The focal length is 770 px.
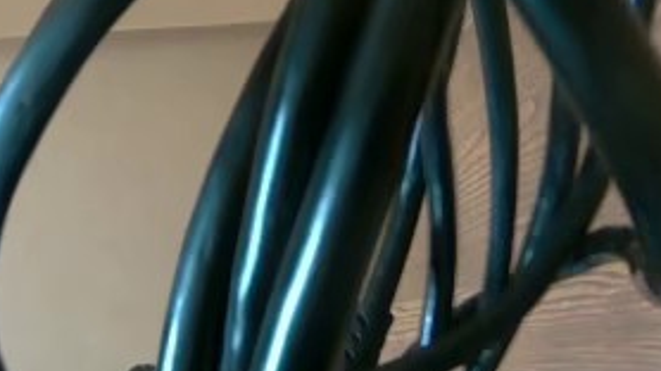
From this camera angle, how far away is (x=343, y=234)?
0.062 metres

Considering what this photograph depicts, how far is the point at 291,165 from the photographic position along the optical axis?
64 millimetres

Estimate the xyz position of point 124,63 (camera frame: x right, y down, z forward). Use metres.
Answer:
(-0.277, -0.164, 1.005)

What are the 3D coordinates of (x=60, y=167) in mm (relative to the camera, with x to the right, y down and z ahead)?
(-347, -22, 958)

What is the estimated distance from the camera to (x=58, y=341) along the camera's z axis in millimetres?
909

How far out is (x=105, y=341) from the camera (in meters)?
0.920

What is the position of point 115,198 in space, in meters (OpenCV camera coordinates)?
(-0.275, 0.017, 0.964)

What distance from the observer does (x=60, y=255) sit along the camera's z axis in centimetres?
93.4

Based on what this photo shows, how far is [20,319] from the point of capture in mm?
907

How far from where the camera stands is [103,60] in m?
0.999

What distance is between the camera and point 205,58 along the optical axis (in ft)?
3.380

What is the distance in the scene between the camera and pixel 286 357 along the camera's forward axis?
63 mm
